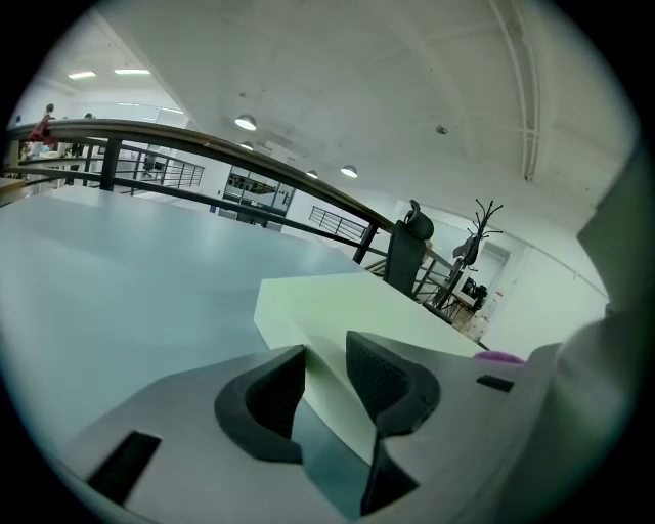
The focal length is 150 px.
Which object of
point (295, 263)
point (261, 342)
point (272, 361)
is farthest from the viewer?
point (295, 263)

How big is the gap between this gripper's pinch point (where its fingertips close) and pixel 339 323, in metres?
0.027

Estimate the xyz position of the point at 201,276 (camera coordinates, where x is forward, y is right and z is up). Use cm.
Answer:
(17.6, -17.3, -2.2)

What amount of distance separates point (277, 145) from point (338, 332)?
6.355 meters

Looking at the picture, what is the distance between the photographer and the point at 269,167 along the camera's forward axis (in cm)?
54.6

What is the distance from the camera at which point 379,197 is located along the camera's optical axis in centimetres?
473.4

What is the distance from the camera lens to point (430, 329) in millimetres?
171

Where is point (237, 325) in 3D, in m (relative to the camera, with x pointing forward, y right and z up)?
(0.139, -0.092, -0.067)

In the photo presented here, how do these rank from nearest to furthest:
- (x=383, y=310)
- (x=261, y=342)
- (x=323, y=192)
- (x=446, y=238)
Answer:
(x=261, y=342) → (x=383, y=310) → (x=323, y=192) → (x=446, y=238)

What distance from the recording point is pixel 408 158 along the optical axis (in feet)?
10.759

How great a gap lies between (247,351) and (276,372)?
7.1 centimetres

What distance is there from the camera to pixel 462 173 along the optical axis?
2.439 meters

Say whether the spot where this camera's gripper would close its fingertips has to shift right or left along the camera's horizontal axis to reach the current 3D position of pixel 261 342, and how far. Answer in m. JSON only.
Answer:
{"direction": "left", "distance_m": 0.073}

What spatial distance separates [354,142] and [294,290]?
4.710m

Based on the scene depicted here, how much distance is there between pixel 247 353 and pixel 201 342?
0.042 metres

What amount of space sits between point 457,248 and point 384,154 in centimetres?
354.5

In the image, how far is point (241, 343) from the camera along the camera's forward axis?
0.405 feet

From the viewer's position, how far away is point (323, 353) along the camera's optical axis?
9.9 centimetres

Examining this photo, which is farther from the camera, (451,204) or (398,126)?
(451,204)

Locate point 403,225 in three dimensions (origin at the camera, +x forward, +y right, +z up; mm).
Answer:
(772, 407, 188)

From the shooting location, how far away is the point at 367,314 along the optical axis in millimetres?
156

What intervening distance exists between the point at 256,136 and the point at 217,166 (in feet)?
6.186

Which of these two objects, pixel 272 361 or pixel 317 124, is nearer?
pixel 272 361

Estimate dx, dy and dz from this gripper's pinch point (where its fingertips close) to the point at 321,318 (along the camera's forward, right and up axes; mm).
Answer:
(21, -13, 2)

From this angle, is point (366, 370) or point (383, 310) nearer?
point (366, 370)

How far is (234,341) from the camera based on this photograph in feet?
0.400

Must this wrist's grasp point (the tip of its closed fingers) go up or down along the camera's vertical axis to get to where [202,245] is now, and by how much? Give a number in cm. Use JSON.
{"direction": "up", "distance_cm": 8.3}
